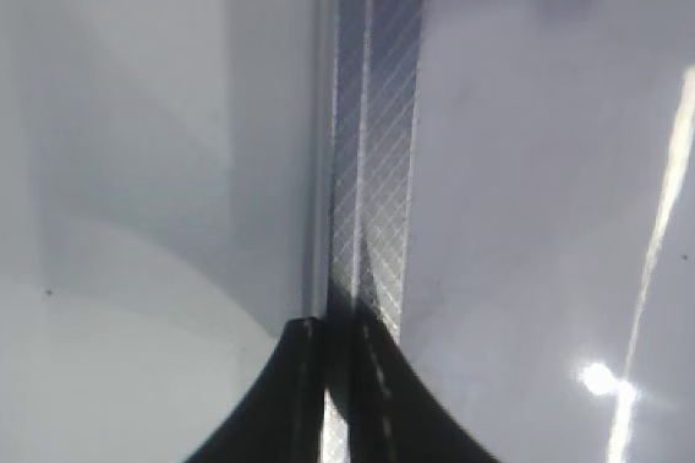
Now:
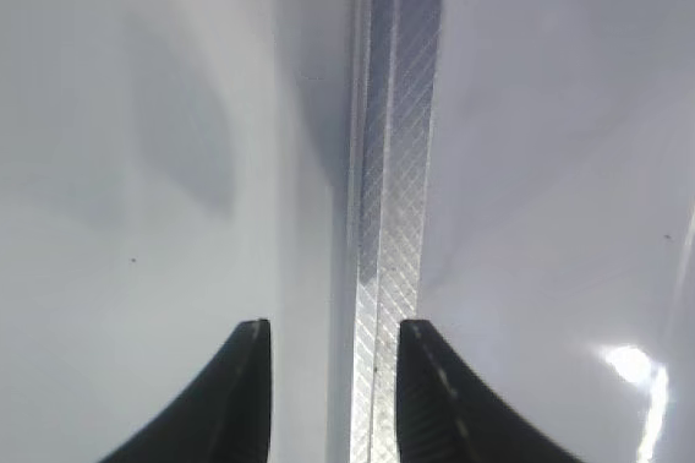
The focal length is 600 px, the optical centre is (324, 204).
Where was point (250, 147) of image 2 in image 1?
[192, 151]
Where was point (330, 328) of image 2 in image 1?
hidden
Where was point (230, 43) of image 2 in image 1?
[164, 18]
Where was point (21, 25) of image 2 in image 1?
out of view
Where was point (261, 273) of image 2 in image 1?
[208, 308]
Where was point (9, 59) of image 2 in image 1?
out of view
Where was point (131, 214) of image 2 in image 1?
[39, 237]
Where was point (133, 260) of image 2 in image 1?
[44, 295]
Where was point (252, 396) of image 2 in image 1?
on the gripper
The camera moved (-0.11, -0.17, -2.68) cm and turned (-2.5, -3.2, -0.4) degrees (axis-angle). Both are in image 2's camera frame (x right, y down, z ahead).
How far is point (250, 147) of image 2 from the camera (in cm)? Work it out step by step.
Match in image 1: (192, 151)
Lens distortion: small
Without the rotation = (192, 151) rotated by (2.5, 3.2, 0.4) degrees = (227, 124)
Parallax in x = 227 - 250 = -23 px
Pixels from centre = 227 - 324 = -97 px
Depth = (focal length · move right - pixels from centre · move ahead) / parallax = (600 · (-0.11) - (-97) · (-2.68)) / (-23) = (-66 - 259.96) / (-23) = -325.96 / (-23) = 14.2 cm
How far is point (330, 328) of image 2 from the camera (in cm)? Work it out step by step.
Match in image 1: hidden, so can't triangulate
Depth ≈ 16.3 cm
